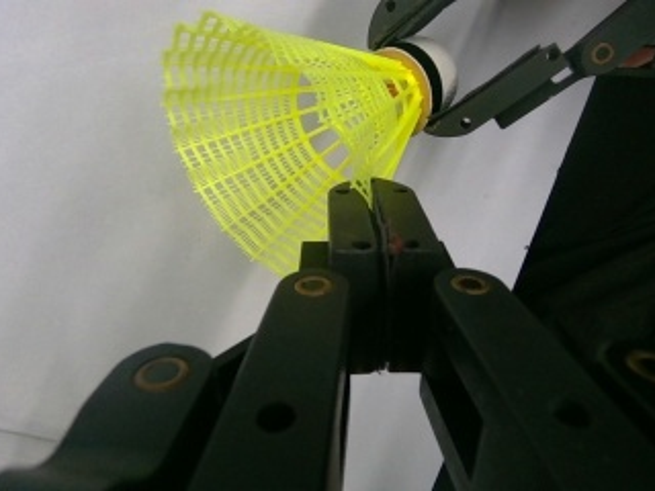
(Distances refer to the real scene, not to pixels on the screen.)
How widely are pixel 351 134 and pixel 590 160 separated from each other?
21.0cm

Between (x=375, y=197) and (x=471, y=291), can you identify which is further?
(x=375, y=197)

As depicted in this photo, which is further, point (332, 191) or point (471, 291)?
point (332, 191)

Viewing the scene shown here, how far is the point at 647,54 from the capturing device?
0.374ft

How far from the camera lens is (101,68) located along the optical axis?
15.4 centimetres

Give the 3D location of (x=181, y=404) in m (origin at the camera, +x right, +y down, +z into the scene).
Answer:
(-0.018, 0.020, 0.055)

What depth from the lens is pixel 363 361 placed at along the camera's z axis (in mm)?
87

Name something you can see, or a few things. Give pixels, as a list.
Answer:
- yellow shuttlecock [299, 123]

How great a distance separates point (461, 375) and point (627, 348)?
23 mm

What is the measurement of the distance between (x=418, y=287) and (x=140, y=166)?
11.8cm

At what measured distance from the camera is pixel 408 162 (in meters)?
0.179

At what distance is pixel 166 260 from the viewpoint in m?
0.164

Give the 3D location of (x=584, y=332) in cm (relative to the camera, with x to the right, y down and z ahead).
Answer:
(15.6, 5.3, 26.3)

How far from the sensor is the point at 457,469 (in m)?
0.073

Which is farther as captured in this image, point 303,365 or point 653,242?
point 653,242

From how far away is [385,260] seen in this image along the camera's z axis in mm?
87

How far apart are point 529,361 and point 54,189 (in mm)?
158

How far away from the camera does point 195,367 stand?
0.061 meters
